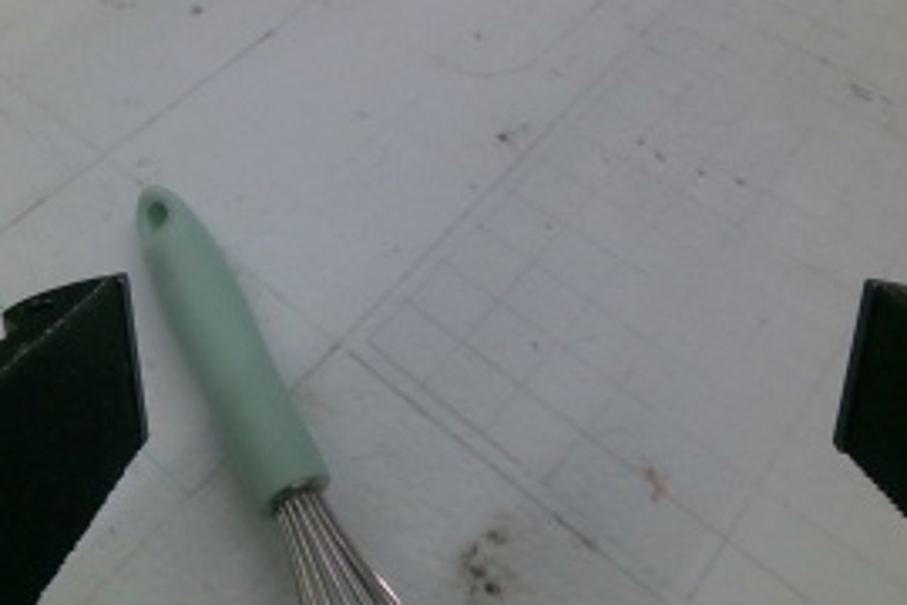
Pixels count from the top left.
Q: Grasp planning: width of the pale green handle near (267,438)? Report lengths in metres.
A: 0.022 metres
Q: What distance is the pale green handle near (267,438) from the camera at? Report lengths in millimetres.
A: 198 millimetres
